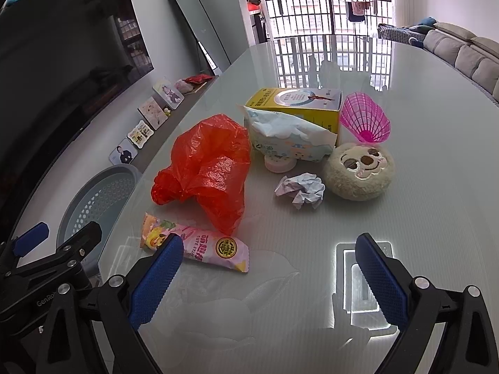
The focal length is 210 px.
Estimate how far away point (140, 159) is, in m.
1.007
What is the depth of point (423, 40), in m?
1.825
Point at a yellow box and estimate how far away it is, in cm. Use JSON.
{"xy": [296, 101], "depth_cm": 24.7}
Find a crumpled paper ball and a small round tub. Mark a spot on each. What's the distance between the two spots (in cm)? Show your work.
Crumpled paper ball: at (301, 189), depth ≈ 20.9 cm
Small round tub: at (279, 163), depth ≈ 25.3 cm
Gap in the image plane ≈ 3.6 cm
Depth gap = 25.3 − 20.9 = 4.4 cm
Straight-line distance = √(gap in the image plane² + depth gap²) = √(3.6² + 4.4²) = 5.7 cm
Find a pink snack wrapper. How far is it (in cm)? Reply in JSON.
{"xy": [199, 247], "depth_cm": 18.4}
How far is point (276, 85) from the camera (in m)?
0.462
